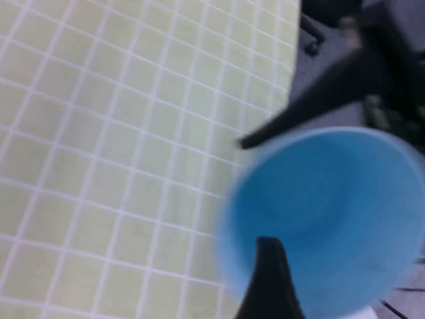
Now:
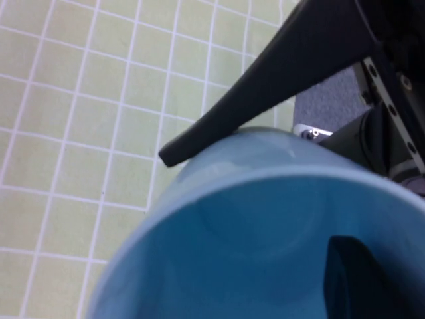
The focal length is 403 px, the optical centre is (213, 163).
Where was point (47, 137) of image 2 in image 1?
[81, 151]
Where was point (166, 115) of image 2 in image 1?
[178, 144]
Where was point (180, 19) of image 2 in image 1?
[195, 69]
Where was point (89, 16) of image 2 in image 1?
[123, 57]
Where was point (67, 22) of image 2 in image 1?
[105, 59]
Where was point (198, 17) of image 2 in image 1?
[209, 69]
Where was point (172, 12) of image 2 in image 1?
[189, 63]
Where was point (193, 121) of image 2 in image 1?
[200, 151]
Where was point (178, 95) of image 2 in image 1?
[190, 129]
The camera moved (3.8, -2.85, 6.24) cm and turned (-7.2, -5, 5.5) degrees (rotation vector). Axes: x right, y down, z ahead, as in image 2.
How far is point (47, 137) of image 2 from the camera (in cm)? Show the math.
Match in image 1: (81, 151)
Lens distortion: small
With the camera's turn undone = (81, 151) rotated by (7.2, 5, -5.5) degrees = (115, 112)
Parallax in x = 115 - 47 = 68 px
Pixels from centre = 115 - 213 = -98 px
Depth = (focal length * move right - pixels from centre * move ahead) / parallax = (403 * 3.8 - (-98) * 6.24) / 68 = (1531.4 - (-611.52)) / 68 = 2142.92 / 68 = 31.5 cm
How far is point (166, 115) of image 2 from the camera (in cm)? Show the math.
Match in image 1: (178, 144)
Lens distortion: small
With the camera's turn undone = (178, 144) rotated by (7.2, 5, -5.5) degrees = (209, 95)
Parallax in x = 209 - 166 = 43 px
Pixels from centre = 209 - 213 = -4 px
Depth = (focal length * move right - pixels from centre * move ahead) / parallax = (403 * 3.8 - (-4) * 6.24) / 43 = (1531.4 - (-24.96)) / 43 = 1556.36 / 43 = 36.2 cm
